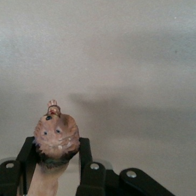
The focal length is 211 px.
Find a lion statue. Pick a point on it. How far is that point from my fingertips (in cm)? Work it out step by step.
Where the fingertips would meet: at (57, 158), depth: about 16.4 cm
Lion statue: at (56, 136), depth: about 13.0 cm
Ahead = object depth - fingertip depth = 13.0 - 16.4 = -3.4 cm
Right of the fingertips: about 0.2 cm
Down from the fingertips: about -2.7 cm
Total distance = sqrt(ahead^2 + right^2 + down^2) = sqrt((-3.4)^2 + 0.2^2 + (-2.7)^2) = 4.3 cm
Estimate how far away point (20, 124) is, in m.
0.250
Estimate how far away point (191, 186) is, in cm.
23.1
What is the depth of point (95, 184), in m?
0.099
